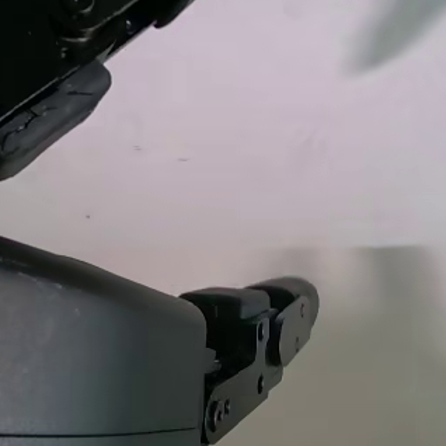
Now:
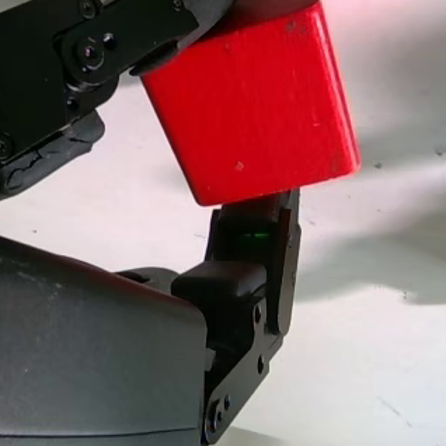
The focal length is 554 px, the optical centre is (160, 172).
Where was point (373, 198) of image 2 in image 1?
out of view
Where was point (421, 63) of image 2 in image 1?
out of view
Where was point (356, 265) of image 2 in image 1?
out of view
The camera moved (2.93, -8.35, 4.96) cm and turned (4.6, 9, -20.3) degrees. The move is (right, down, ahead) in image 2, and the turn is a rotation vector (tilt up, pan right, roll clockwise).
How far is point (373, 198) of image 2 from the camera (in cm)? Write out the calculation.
Same point in image 1: out of view, so can't triangulate
Estimated depth ≈ 25.8 cm
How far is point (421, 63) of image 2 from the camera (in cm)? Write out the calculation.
Same point in image 1: out of view, so can't triangulate
Estimated depth ≈ 19.3 cm
